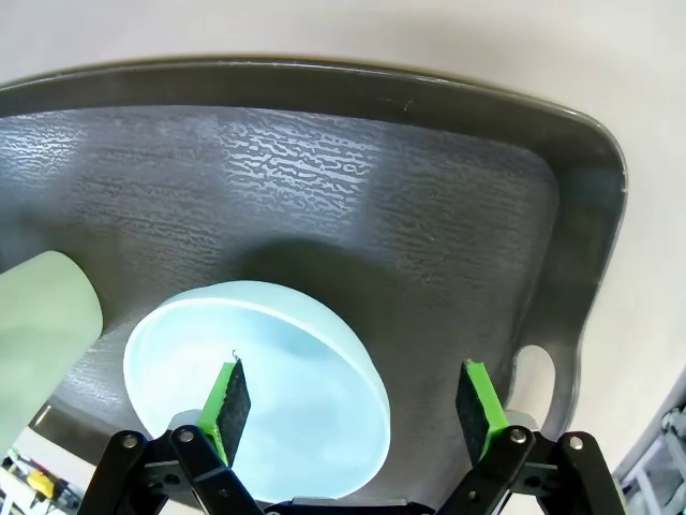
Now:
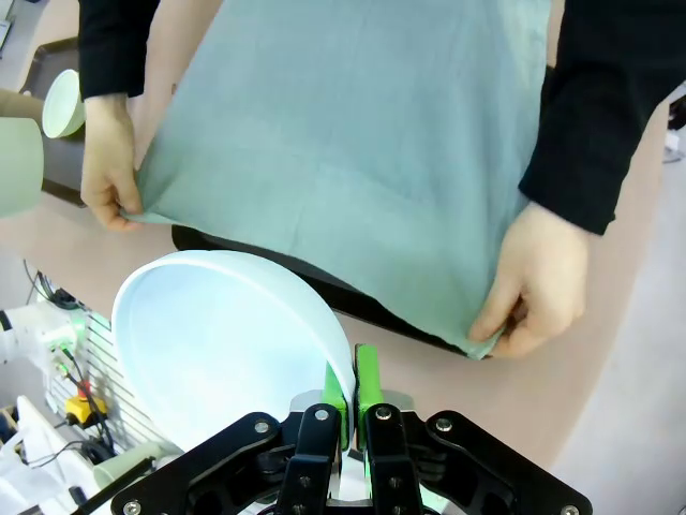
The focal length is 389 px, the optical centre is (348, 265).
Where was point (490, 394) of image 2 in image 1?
out of view
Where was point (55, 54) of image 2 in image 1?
out of view
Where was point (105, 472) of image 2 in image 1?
out of view
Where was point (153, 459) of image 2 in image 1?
out of view
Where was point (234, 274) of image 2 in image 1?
moved
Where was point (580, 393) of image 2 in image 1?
out of view
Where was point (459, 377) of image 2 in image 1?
out of view
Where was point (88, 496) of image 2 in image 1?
out of view
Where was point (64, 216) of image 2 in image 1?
out of view
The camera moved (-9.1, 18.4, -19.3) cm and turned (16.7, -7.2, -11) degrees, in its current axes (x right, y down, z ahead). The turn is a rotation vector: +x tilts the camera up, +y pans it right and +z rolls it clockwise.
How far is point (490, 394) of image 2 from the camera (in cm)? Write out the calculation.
Match in image 1: out of view, so can't triangulate
Depth by eye: about 37.1 cm
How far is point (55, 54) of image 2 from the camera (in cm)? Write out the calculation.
Match in image 1: out of view, so can't triangulate
Depth by eye: about 54.0 cm
